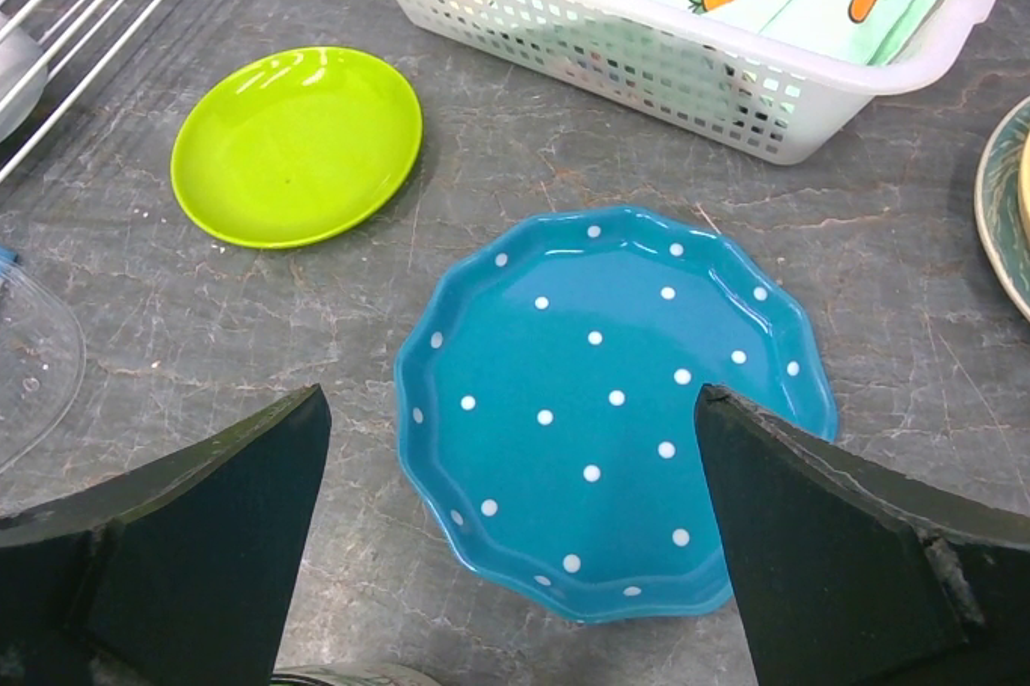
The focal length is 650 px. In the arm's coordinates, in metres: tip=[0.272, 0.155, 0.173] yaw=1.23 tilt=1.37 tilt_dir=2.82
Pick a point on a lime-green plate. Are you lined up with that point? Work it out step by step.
Lime-green plate: pixel (300, 136)
Spot straight below the gripper: (538, 526)
Offset right in the image ≈ -0.144 m
Offset up in the image ≈ 0.234 m
Image right, in the arm's axes = (cos(yaw), sin(yaw)) = (cos(1.23), sin(1.23)) = (0.334, 0.942)
Image up, in the arm's axes = (-sin(yaw), cos(yaw)) = (-0.942, 0.334)
Move = offset right * image right + offset up * image up = -0.144 * (0.334, 0.942) + 0.234 * (-0.942, 0.334) = (-0.269, -0.057) m
Target = tip + move = (0.272, 0.155) + (-0.269, -0.057) = (0.003, 0.098) m
Distance to move = sqrt((-0.269)^2 + (-0.057)^2) = 0.275 m
Lined up (within 0.02 m)? 0.275 >= 0.02, so no
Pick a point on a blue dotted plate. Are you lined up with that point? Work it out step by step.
Blue dotted plate: pixel (611, 308)
Spot straight below the gripper: (538, 526)
Offset right in the image ≈ 0.038 m
Offset up in the image ≈ 0.106 m
Image right, in the arm's axes = (cos(yaw), sin(yaw)) = (cos(1.23), sin(1.23)) = (0.334, 0.942)
Image up, in the arm's axes = (-sin(yaw), cos(yaw)) = (-0.942, 0.334)
Move = offset right * image right + offset up * image up = 0.038 * (0.334, 0.942) + 0.106 * (-0.942, 0.334) = (-0.087, 0.071) m
Target = tip + move = (0.272, 0.155) + (-0.087, 0.071) = (0.185, 0.226) m
Distance to move = sqrt((-0.087)^2 + 0.071^2) = 0.112 m
Lined up (within 0.02 m)? 0.112 >= 0.02, so no
